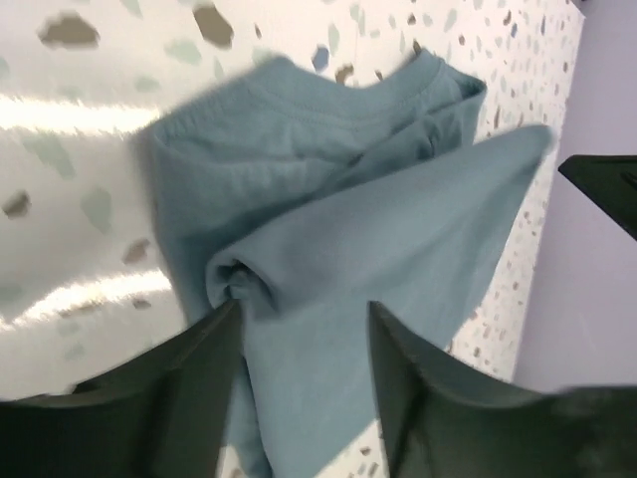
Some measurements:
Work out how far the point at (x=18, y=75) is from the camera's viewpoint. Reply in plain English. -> Around 5.4 inches.
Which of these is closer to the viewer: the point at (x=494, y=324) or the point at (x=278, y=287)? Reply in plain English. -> The point at (x=278, y=287) is nearer the lens.
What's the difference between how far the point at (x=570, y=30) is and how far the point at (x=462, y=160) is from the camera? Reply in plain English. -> 11.2 inches more distance.
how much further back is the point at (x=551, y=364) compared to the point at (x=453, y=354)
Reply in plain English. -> Roughly 9.2 inches.
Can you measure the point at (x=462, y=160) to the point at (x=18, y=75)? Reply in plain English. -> About 9.1 inches.
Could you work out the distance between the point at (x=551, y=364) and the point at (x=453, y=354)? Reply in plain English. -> Looks like 14.3 inches.
